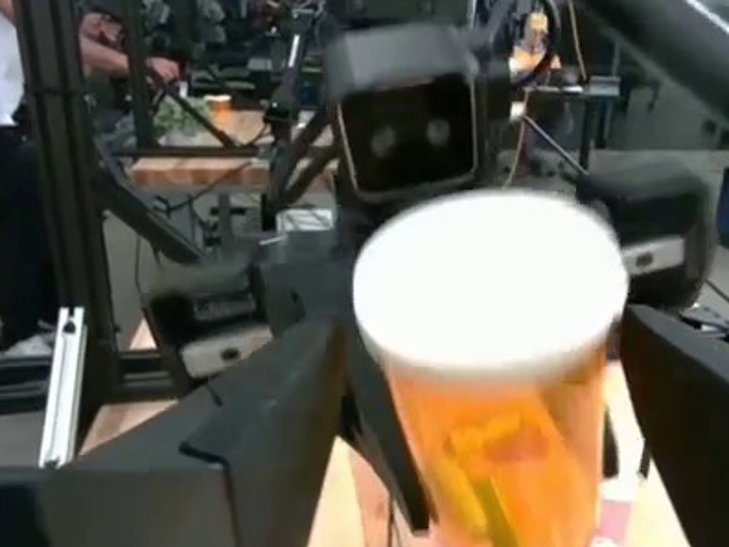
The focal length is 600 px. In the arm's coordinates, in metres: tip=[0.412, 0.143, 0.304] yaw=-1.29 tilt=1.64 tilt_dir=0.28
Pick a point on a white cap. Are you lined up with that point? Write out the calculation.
White cap: at (490, 277)
Where the gripper would land if it went straight down: (496, 338)
Error right in the picture ≈ -0.003 m
Error up in the picture ≈ -0.007 m (measured in the arm's xy plane; from this camera angle, the point appears above the landing spot)
Picture right, in the arm's axes = (cos(yaw), sin(yaw)) = (cos(-1.29), sin(-1.29)) = (0.277, -0.961)
Picture up, in the arm's axes = (-sin(yaw), cos(yaw)) = (0.961, 0.277)
Move = error right × picture right + error up × picture up = -0.003 × (0.277, -0.961) + (-0.007) × (0.961, 0.277) = (-0.008, 0.001) m
Goal = tip + move = (0.412, 0.143) + (-0.008, 0.001) = (0.404, 0.144) m
Length of the move = √((-0.008)² + 0.001²) = 0.008 m
Lined up (within 0.02 m)? 0.008 < 0.02, so yes
